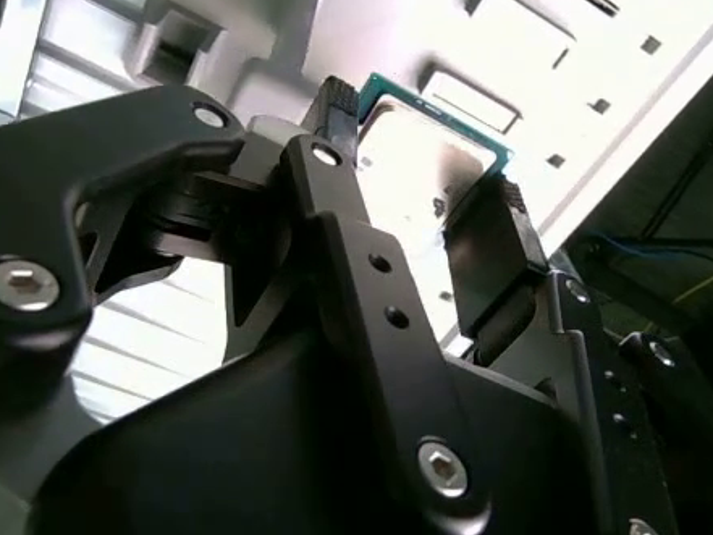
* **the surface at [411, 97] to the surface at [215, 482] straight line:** 10 centimetres
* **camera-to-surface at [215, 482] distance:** 6 centimetres
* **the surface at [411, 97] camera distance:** 14 centimetres
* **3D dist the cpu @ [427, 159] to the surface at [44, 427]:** 11 centimetres
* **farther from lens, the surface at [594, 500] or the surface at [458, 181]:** The surface at [458, 181]
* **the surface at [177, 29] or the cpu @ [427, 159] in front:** The cpu @ [427, 159]
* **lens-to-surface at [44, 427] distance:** 7 centimetres
